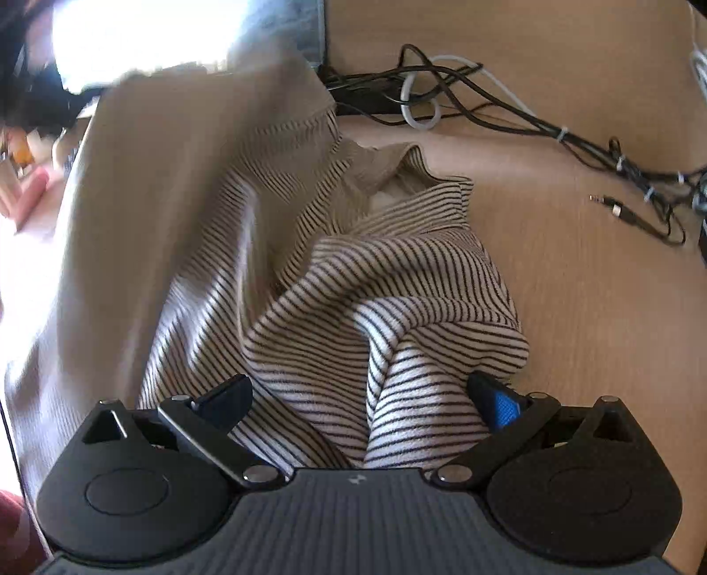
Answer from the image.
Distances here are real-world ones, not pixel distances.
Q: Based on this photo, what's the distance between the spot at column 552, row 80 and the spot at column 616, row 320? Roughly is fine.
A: ~0.27 m
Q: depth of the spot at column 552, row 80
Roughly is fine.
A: ~0.25 m
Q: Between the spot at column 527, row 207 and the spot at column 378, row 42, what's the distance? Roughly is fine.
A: ~0.29 m
